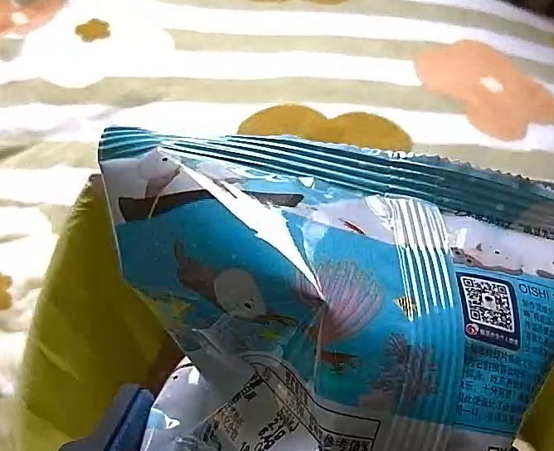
distance camera to the yellow-green box at (93, 330): 9.6 inches.
Euclidean distance the yellow-green box at (93, 330) to the striped floral quilt at (209, 31): 30.5 inches.
measured depth of the surface at (314, 346): 2.9 inches.
depth at the blue snack bag at (358, 355): 2.7 inches.
Euclidean the blue snack bag at (358, 355)–the surface at (314, 346): 0.3 inches.
the surface at (196, 192) to the surface at (316, 116) dist: 28.4 inches.
the striped floral quilt at (209, 31) distance from lens: 35.4 inches.
